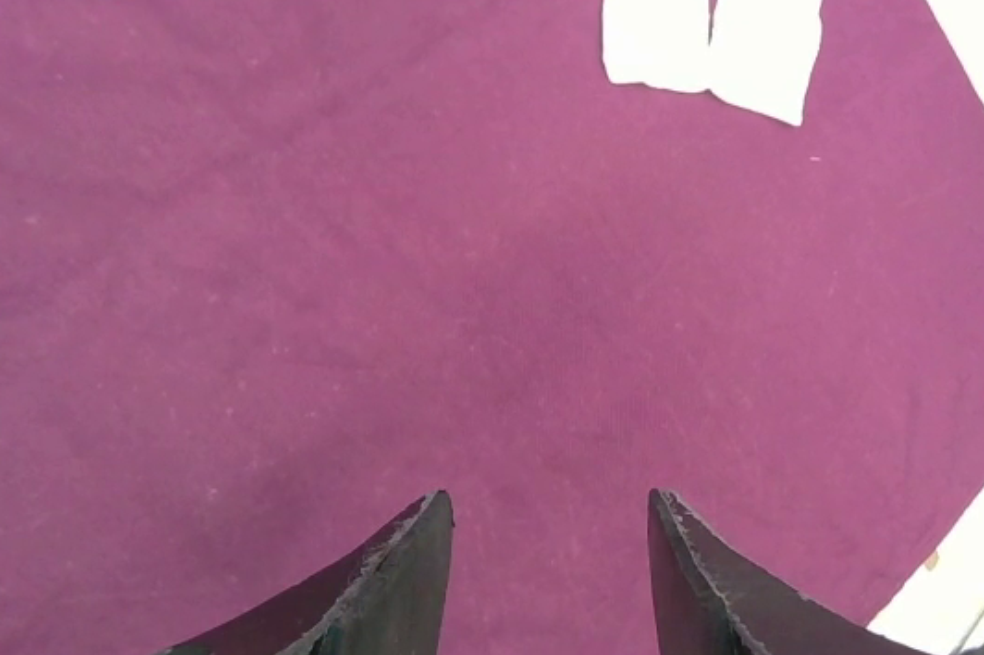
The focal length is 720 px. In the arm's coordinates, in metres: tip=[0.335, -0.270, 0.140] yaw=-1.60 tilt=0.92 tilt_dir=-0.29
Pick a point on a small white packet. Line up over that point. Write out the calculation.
Small white packet: pixel (766, 32)
Where the gripper would land: (456, 461)
Error right in the image ≈ 0.132 m
Error up in the image ≈ 0.183 m
Image right, in the arm's axes = (cos(yaw), sin(yaw)) = (cos(-1.60), sin(-1.60)) = (-0.029, -1.000)
Image up, in the arm's axes = (-sin(yaw), cos(yaw)) = (1.000, -0.029)
Move = error right × image right + error up × image up = 0.132 × (-0.029, -1.000) + 0.183 × (1.000, -0.029) = (0.179, -0.137) m
Goal = tip + move = (0.335, -0.270) + (0.179, -0.137) = (0.514, -0.407) m
Length of the move = √(0.179² + (-0.137)²) = 0.225 m
Lined up before the move (within 0.02 m)? 0.225 ≥ 0.02, so no
